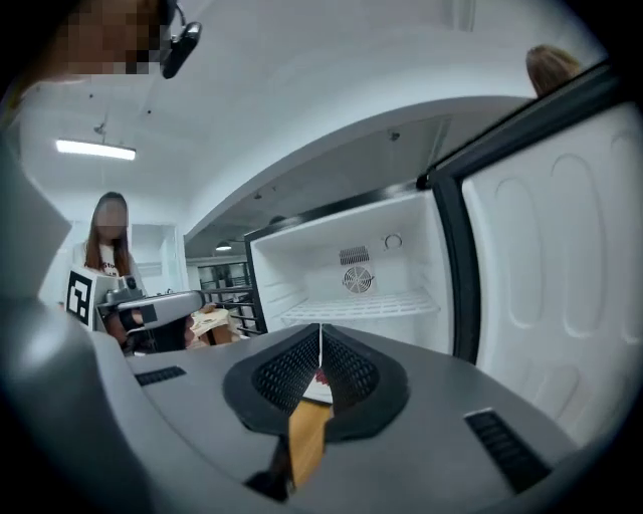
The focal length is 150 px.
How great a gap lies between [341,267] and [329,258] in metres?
0.049

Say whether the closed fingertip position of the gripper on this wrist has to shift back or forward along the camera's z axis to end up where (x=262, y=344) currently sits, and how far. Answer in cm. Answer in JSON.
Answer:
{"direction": "back", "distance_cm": 3.5}

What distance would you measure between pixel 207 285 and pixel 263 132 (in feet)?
17.940

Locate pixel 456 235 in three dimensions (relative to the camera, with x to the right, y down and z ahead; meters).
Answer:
(0.155, -0.020, 0.140)

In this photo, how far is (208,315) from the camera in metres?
1.344

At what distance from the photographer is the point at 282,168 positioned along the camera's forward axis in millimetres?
1459

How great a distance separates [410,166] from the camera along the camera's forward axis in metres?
2.975

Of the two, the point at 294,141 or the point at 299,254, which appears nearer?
the point at 299,254

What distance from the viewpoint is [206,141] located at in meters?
2.090

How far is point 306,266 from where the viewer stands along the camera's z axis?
1.682ft

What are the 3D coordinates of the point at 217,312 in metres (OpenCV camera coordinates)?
(-1.170, 0.677, 1.454)

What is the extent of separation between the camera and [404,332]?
1.294ft

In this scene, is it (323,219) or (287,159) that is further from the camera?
(287,159)

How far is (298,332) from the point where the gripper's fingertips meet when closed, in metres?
0.015

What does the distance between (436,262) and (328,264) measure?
0.321m

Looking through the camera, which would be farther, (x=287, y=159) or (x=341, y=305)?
(x=287, y=159)

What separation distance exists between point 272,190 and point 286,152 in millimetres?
2326

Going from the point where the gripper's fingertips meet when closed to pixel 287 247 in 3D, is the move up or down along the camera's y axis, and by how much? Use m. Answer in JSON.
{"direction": "up", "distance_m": 0.068}

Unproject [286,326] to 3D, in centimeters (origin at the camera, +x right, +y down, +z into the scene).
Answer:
(-9.3, 20.0, 38.0)

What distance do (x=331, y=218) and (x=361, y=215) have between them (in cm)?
5.2

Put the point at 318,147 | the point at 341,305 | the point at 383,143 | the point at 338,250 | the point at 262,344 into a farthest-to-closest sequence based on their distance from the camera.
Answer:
the point at 383,143, the point at 318,147, the point at 338,250, the point at 341,305, the point at 262,344

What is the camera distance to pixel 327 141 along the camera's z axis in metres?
1.173

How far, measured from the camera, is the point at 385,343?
0.074m

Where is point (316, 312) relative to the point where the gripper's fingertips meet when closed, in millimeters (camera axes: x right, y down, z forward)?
(-4, 90, 242)

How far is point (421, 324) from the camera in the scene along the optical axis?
0.349 m

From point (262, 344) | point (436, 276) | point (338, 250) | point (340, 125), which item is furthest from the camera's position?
point (340, 125)

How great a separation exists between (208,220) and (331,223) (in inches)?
112.06
